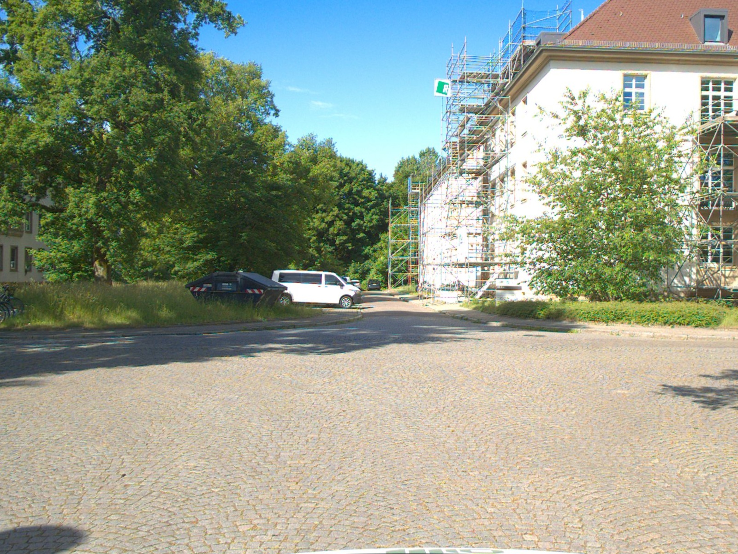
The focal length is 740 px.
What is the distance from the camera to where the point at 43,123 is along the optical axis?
3978cm

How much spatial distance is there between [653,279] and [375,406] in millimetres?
22760

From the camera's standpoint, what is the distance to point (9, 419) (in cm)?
852

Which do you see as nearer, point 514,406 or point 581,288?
point 514,406

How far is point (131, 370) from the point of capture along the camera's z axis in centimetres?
1283

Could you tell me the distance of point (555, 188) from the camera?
32.4 meters

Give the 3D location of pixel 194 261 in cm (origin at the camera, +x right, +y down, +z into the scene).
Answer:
(-1340, -111, 5815)

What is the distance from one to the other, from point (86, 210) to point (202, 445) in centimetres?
3715

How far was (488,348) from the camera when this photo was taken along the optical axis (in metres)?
17.1

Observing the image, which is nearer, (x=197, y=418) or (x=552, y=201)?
(x=197, y=418)

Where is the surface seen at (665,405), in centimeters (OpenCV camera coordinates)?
(383, 158, 945)

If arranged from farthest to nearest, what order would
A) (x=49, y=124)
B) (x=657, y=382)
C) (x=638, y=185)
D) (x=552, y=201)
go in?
1. (x=49, y=124)
2. (x=552, y=201)
3. (x=638, y=185)
4. (x=657, y=382)

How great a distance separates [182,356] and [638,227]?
2130 centimetres

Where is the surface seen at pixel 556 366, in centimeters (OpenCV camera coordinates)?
(346, 157, 1358)

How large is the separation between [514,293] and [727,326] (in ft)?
41.5

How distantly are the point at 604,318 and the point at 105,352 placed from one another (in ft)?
56.8

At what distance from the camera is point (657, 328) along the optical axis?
24827 mm

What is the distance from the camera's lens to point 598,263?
29.7m

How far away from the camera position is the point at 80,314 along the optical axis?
23.7 metres

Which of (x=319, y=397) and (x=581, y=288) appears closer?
(x=319, y=397)

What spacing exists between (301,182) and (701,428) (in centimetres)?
6297

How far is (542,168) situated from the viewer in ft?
103

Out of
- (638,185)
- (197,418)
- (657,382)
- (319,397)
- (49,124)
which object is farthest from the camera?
(49,124)
